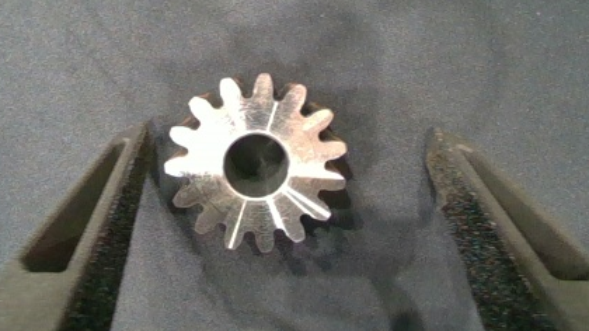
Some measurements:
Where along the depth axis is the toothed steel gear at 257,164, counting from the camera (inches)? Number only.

4.7

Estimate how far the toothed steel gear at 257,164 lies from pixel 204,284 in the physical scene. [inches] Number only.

1.7

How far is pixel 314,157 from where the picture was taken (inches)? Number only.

4.2

